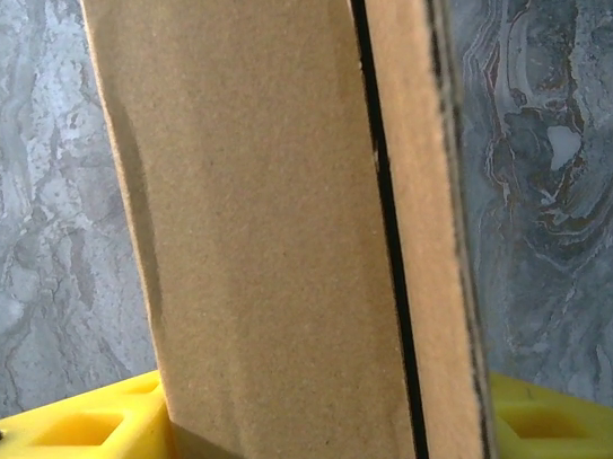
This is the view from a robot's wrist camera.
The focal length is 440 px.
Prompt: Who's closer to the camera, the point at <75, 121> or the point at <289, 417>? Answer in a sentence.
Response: In the depth comparison of the point at <75, 121> and the point at <289, 417>, the closer one is the point at <289, 417>.

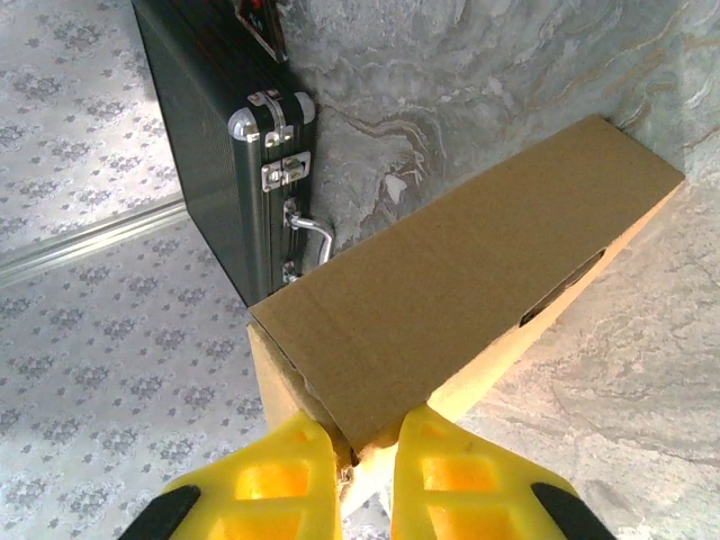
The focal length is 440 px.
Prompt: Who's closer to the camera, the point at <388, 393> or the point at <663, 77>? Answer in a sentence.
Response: In the depth comparison of the point at <388, 393> and the point at <663, 77>, the closer one is the point at <388, 393>.

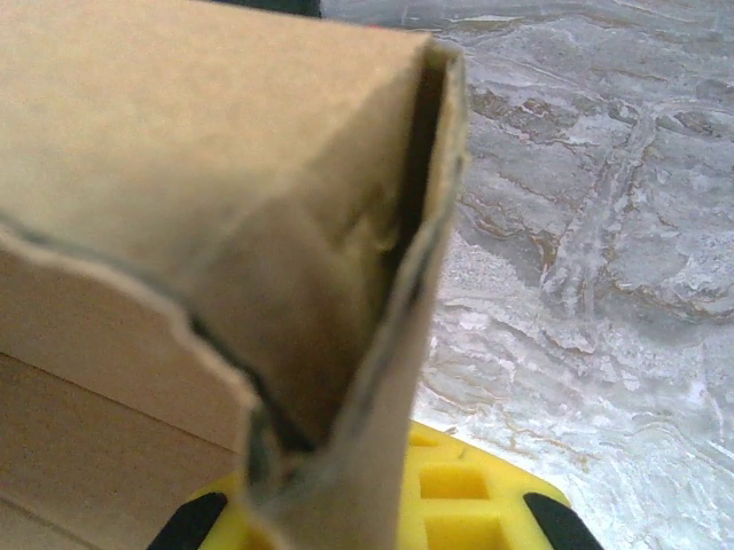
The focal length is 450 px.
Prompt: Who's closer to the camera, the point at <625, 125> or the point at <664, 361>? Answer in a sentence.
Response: In the depth comparison of the point at <625, 125> and the point at <664, 361>, the closer one is the point at <664, 361>.

